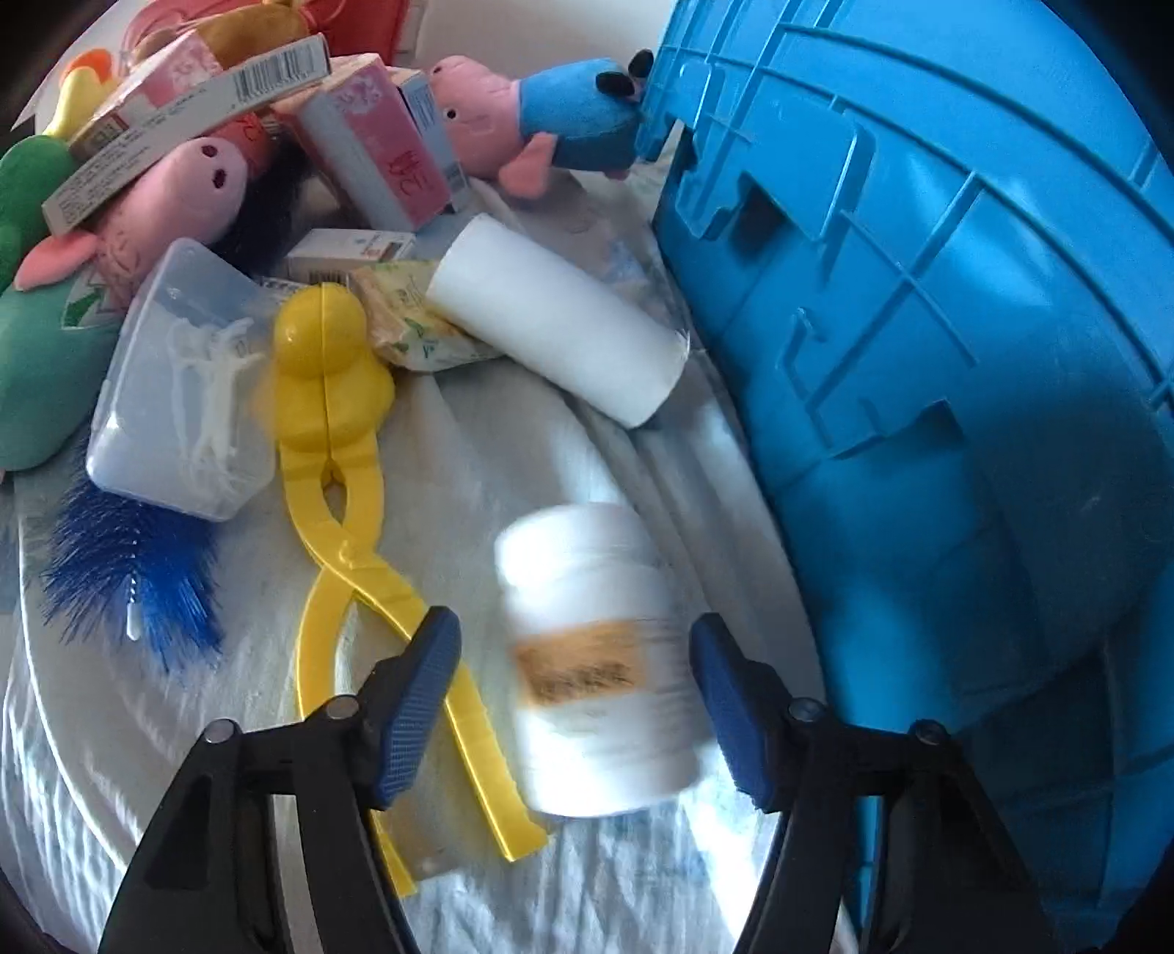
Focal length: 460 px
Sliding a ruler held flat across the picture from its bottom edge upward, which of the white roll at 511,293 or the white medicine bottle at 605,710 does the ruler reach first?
the white medicine bottle

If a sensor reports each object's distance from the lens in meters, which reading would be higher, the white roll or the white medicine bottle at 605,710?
the white roll

